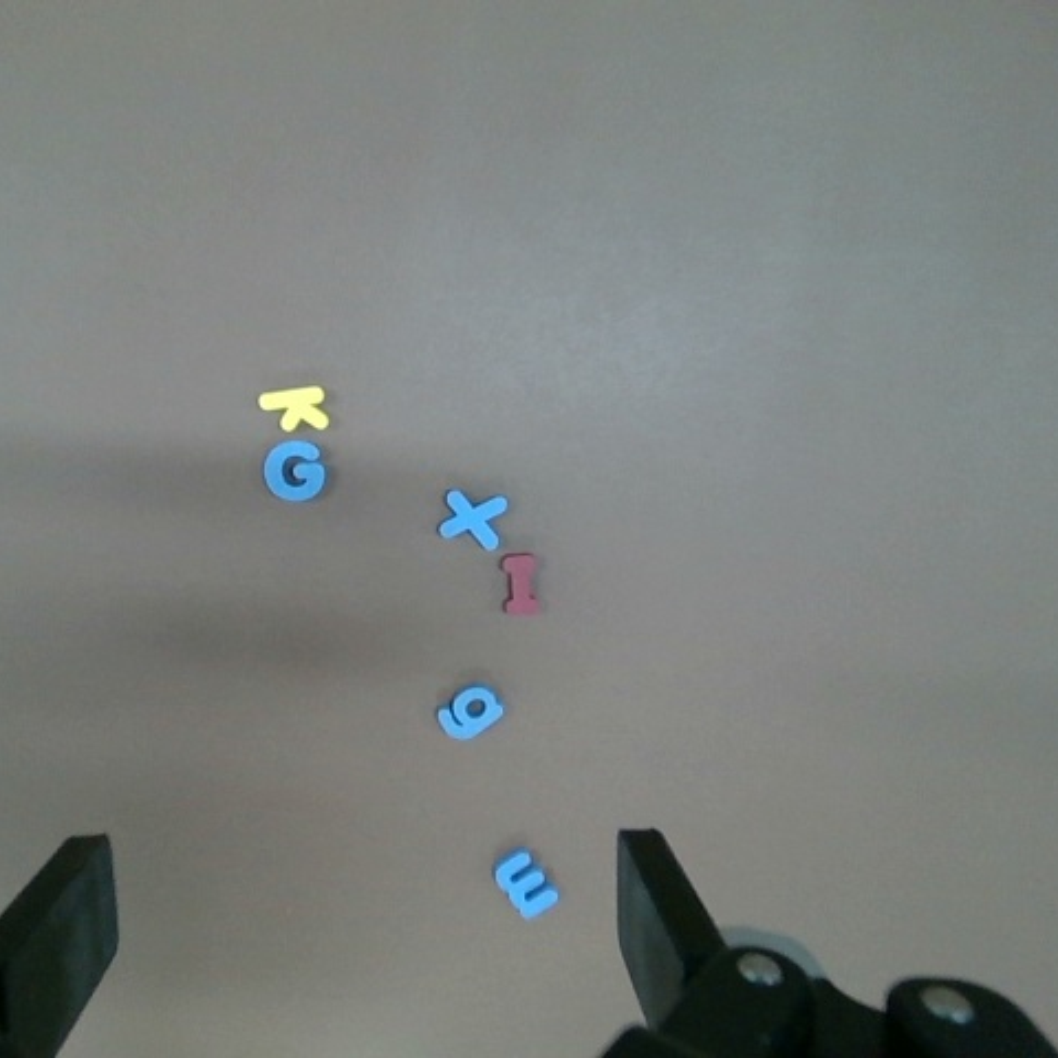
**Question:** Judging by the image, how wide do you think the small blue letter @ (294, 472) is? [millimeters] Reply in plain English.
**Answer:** The small blue letter @ (294, 472) measures 32 millimeters across.

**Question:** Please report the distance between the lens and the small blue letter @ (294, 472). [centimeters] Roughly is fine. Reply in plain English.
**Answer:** Looking through the camera, the small blue letter @ (294, 472) is about 46 centimeters away.

